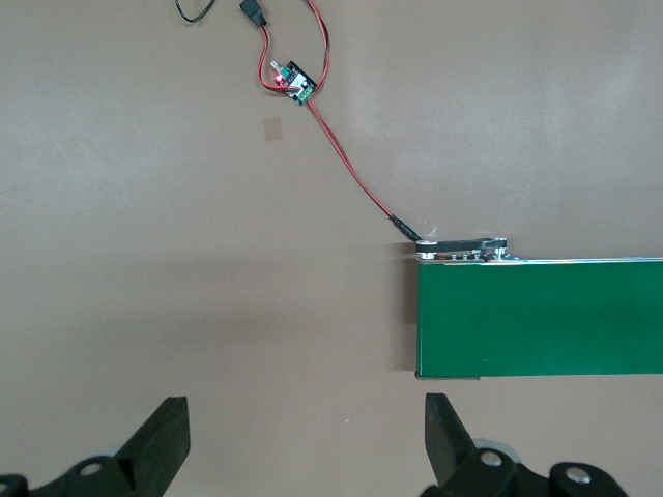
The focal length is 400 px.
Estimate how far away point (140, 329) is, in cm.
59.0
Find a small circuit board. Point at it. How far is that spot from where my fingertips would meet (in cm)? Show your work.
Where the fingertips would meet: pixel (309, 404), depth ≈ 16.4 cm
Small circuit board: pixel (288, 77), depth ≈ 52.2 cm
Ahead = object depth − fingertip depth = 52.2 − 16.4 = 35.8 cm
Right of the fingertips ≈ -5.0 cm
Down from the fingertips ≈ -29.2 cm
Straight-line distance = √(ahead² + right² + down²) = √(35.8² + (-5.0)² + (-29.2)²) = 46.5 cm
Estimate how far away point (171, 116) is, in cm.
54.3
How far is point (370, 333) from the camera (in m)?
0.583
